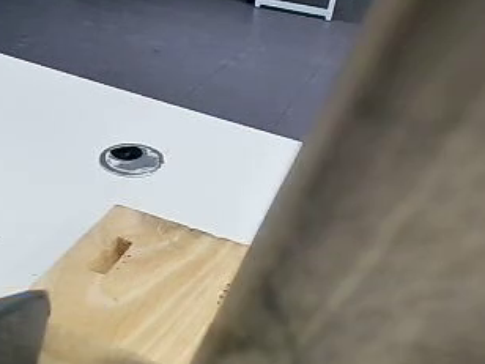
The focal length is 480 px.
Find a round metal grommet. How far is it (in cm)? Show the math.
Position in the image: (129, 161)
Edges: (99, 159), (162, 159)
Apparent span = 162 - 99 = 63 px
Physical span ~ 5.0 cm
Distance = focal length * physical span / apparent span = 480 * 5.0 / 63 = 38.1 cm
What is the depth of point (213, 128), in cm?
43.1
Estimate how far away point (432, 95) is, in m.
0.04
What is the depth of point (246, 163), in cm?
39.1
